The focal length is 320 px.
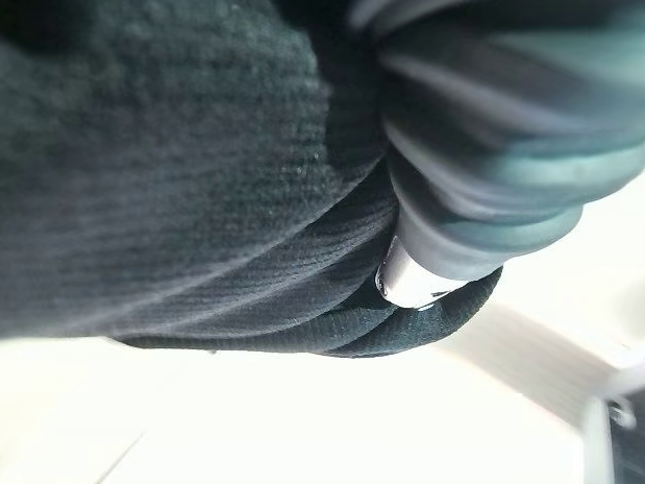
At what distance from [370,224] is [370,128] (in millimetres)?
20

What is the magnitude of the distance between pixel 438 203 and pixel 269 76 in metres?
0.039

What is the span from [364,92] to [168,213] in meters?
0.043

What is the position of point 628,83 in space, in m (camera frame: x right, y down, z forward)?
(0.037, -0.019, 0.039)

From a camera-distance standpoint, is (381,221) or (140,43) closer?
(140,43)

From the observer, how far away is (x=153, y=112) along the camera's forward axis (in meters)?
0.048

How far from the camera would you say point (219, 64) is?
5.5cm

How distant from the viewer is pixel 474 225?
2.36 inches

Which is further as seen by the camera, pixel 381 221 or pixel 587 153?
pixel 381 221

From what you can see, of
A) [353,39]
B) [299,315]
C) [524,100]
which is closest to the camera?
[524,100]

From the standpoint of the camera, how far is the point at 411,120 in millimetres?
62

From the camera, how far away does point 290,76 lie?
59 millimetres

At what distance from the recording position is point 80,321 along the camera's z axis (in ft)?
0.202

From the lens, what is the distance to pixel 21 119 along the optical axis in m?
0.043

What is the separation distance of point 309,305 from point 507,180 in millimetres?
59

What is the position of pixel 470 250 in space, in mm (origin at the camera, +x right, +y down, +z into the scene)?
(31, 2, 68)

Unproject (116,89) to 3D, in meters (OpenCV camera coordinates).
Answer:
(-0.027, -0.020, 0.045)

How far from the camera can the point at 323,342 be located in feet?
0.339

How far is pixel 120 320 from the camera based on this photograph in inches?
2.56

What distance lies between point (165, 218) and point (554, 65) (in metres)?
0.059

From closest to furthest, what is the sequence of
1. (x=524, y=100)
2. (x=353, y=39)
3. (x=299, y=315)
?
(x=524, y=100), (x=353, y=39), (x=299, y=315)

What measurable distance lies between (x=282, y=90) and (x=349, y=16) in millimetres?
16
